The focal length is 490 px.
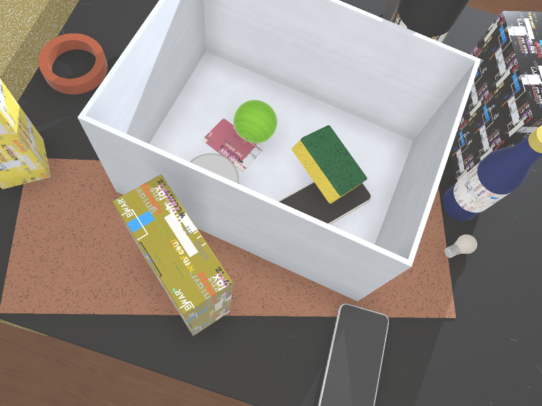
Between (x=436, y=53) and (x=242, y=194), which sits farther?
(x=436, y=53)

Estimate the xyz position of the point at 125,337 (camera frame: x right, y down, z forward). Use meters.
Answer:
(-0.201, 0.186, 0.680)

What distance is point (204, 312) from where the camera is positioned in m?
0.564

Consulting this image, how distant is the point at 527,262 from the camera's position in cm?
77.8

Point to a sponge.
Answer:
(328, 163)

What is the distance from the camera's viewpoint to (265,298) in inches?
28.15

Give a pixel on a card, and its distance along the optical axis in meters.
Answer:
[232, 145], 0.794 meters

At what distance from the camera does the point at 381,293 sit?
73.4 centimetres

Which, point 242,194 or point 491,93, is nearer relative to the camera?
point 242,194

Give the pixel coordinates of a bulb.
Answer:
(461, 246)

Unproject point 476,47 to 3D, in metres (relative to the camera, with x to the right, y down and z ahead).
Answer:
(0.311, -0.235, 0.744)

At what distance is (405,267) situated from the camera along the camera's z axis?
1.743 feet

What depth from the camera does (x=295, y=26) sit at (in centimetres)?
71.0

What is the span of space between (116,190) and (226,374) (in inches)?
12.46

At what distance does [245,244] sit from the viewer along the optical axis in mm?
710

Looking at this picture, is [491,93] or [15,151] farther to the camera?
[491,93]

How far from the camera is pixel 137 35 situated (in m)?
0.592

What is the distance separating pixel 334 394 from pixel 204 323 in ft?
0.667

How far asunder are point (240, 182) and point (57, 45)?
0.382 metres

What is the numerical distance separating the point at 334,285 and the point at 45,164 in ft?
1.522
